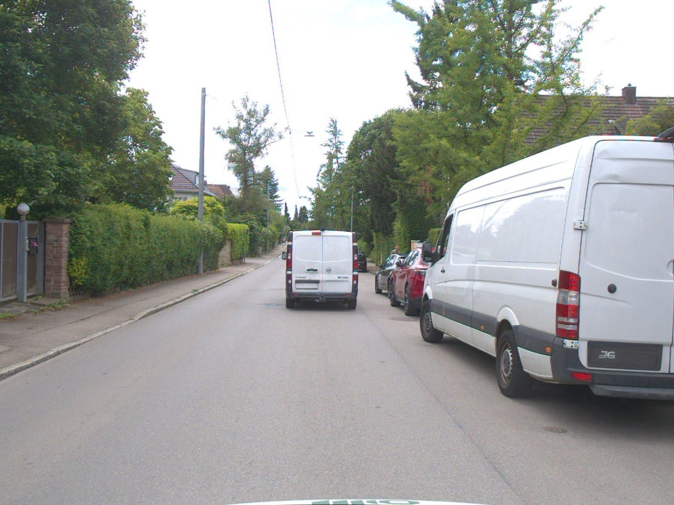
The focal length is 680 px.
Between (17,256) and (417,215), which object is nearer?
(17,256)

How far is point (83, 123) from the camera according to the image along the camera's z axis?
56.3ft

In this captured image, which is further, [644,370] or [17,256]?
[17,256]

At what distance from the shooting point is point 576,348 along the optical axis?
6039mm

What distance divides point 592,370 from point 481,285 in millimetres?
2756

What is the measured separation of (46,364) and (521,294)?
6.38 m

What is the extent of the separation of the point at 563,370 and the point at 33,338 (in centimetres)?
845

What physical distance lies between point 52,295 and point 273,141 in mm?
61918

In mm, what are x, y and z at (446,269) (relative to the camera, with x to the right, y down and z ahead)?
(1712, 252, 10655)

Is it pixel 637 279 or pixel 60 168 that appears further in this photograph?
pixel 60 168

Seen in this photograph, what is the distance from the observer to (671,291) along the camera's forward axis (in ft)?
19.8

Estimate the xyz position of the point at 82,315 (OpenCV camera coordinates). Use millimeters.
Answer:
(-5417, 1277, 14451)

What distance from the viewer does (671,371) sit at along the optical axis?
605cm

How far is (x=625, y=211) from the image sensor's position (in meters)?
6.08

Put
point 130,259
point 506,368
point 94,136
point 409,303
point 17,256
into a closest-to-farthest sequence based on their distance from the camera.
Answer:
1. point 506,368
2. point 17,256
3. point 409,303
4. point 94,136
5. point 130,259

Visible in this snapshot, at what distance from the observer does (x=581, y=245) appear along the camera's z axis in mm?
6073

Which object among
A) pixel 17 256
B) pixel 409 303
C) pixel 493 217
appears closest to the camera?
pixel 493 217

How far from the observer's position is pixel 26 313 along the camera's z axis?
45.1ft

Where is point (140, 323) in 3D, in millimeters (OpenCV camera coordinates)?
(-4152, 1424, 14292)

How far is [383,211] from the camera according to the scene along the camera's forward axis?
163 feet

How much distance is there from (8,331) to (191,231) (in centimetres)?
1878

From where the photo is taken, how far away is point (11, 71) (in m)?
13.8

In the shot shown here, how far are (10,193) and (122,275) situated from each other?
5010 mm
